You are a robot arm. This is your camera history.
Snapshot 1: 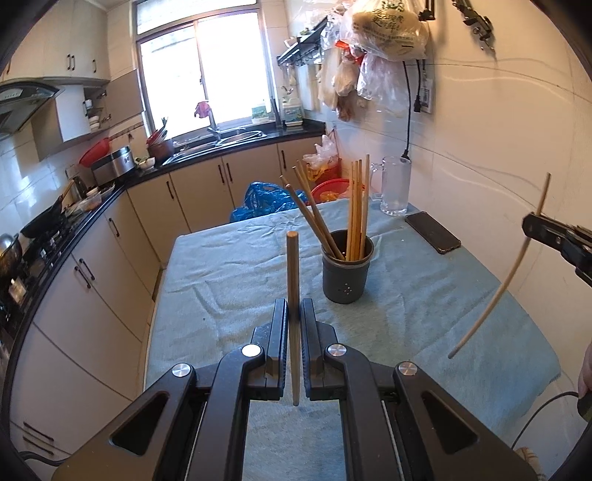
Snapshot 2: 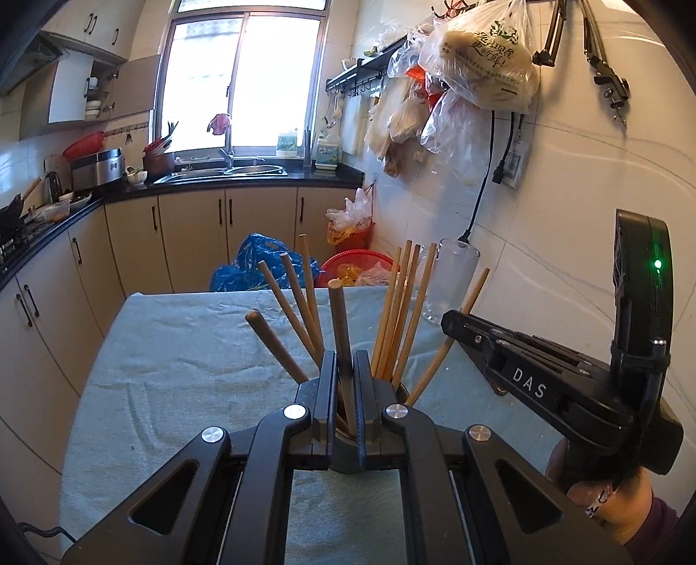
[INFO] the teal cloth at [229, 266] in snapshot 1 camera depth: 48.5cm
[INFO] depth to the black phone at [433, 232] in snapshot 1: 49.1cm
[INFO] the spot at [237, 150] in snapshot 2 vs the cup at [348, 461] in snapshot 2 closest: The cup at [348, 461] in snapshot 2
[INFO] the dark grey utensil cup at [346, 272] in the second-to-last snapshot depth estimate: 32.7cm
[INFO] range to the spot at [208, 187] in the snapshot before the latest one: 140.3cm
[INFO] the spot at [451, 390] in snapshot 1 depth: 21.3cm
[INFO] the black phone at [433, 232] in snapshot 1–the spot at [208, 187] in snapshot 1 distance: 134.2cm
